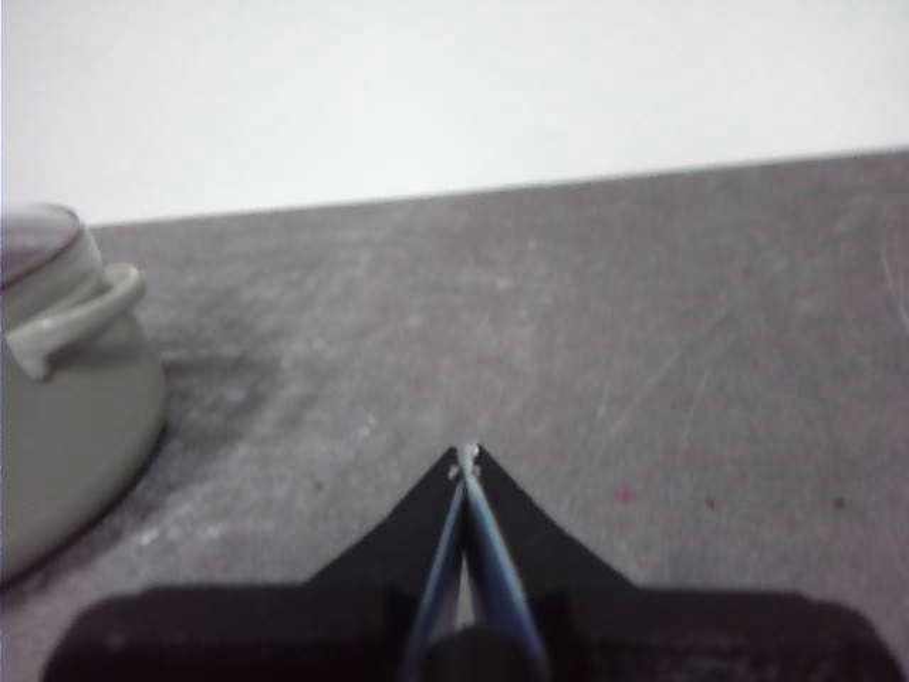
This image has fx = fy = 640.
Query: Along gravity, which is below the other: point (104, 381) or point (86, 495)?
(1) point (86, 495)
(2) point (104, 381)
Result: 1
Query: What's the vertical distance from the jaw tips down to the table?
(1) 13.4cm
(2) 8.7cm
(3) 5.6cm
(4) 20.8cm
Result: 1
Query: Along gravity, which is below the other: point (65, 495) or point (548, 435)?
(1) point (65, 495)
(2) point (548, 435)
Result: 2
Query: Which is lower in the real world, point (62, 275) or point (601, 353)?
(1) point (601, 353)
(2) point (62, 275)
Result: 1
